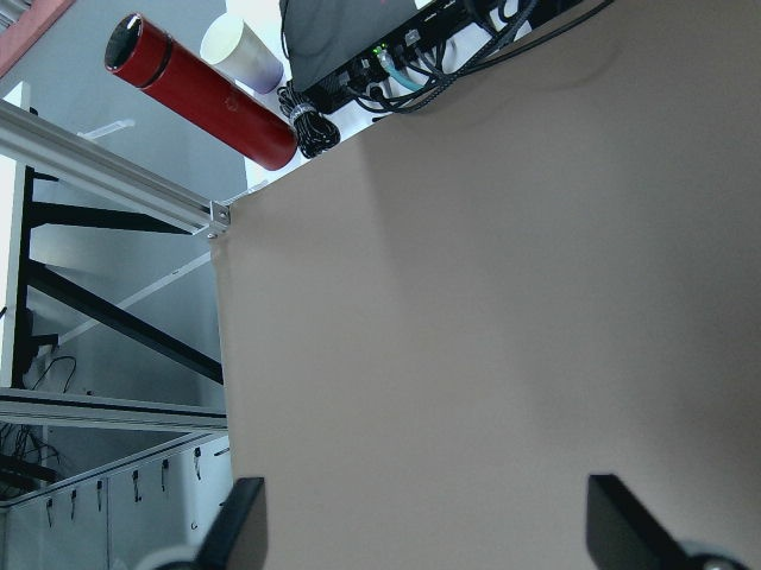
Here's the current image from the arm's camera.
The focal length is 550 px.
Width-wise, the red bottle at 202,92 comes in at 6.0 centimeters.
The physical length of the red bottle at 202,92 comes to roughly 22.8 centimeters.
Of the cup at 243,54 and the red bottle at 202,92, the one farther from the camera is the cup.
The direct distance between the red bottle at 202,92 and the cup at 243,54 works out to 13.5 centimeters.
